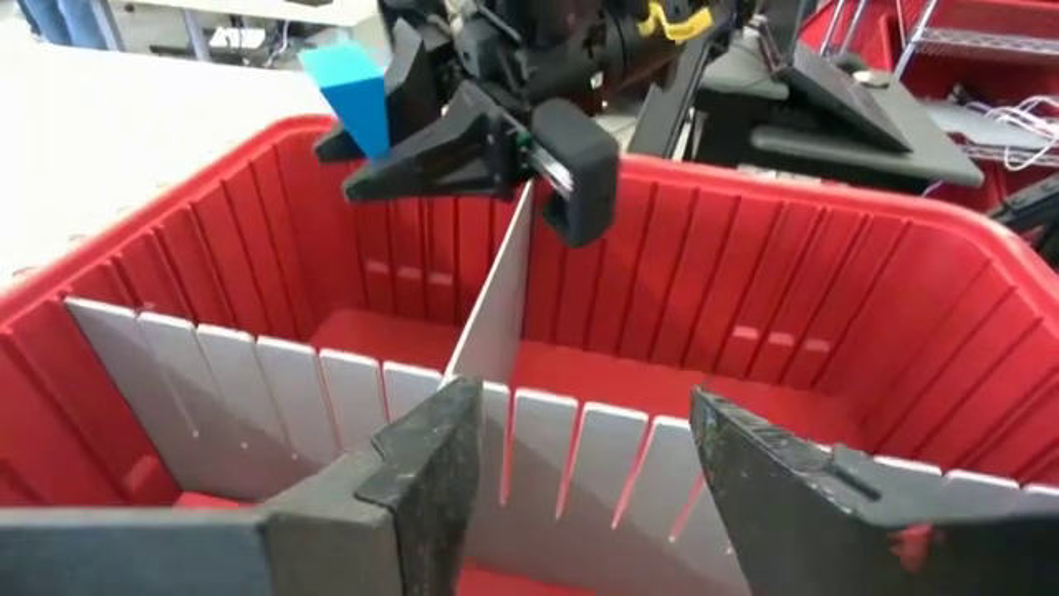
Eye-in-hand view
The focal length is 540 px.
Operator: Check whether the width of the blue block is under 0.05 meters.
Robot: Yes.
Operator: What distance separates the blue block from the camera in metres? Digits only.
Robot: 0.224
